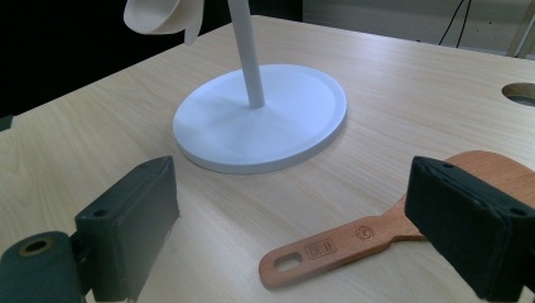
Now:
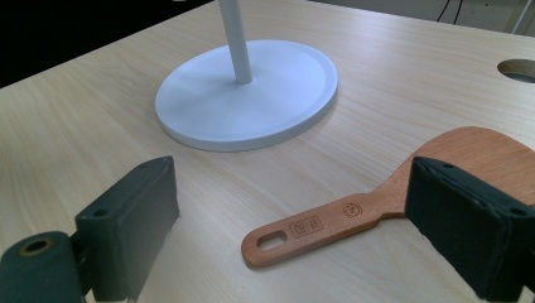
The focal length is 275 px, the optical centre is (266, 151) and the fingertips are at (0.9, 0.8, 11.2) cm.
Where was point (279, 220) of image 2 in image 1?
[294, 242]
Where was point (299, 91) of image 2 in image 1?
[310, 114]
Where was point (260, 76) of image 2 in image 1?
[272, 100]
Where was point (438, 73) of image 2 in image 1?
[444, 97]
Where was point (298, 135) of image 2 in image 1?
[310, 158]
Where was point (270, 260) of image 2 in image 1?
[287, 281]
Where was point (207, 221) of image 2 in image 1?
[225, 242]
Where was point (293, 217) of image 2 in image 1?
[308, 239]
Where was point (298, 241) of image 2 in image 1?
[313, 263]
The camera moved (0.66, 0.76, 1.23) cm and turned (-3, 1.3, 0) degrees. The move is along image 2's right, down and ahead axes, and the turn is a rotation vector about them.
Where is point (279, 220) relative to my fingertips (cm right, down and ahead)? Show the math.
In image 1: (294, 242)
Lens distortion: small
Without the rotation = (294, 242) rotated by (3, -1.3, 0) degrees = (287, 226)
Disparity in x = 287 - 279 = 8 px, too small to triangulate
Depth ~ 18.3 cm
Right of the camera = (x - centre x) * depth / focal length = (279 - 266) * 18.3 / 275 = 0.9 cm
Down from the camera = (y - centre y) * depth / focal length = (220 - 151) * 18.3 / 275 = 4.6 cm
Offset = (right, down, depth) - fingertips = (0.9, 4.6, 18.3) - (0.9, 0.8, 11.2) = (0.0, 3.8, 7.1) cm
Is that point where the fingertips would close? no
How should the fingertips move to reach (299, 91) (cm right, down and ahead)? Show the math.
In image 1: (310, 114)
Lens distortion: small
Without the rotation = (310, 114) rotated by (3, -1.3, 0) degrees = (304, 99)
Disparity in y = 99 - 91 = 8 px, too small to triangulate
Depth ~ 28.4 cm
Right of the camera = (x - centre x) * depth / focal length = (299 - 266) * 28.4 / 275 = 3.4 cm
Down from the camera = (y - centre y) * depth / focal length = (91 - 151) * 28.4 / 275 = -6.2 cm
Offset = (right, down, depth) - fingertips = (3.4, -6.2, 28.4) - (0.9, 0.8, 11.2) = (2.5, -7.0, 17.2) cm
Is that point where the fingertips would close? no
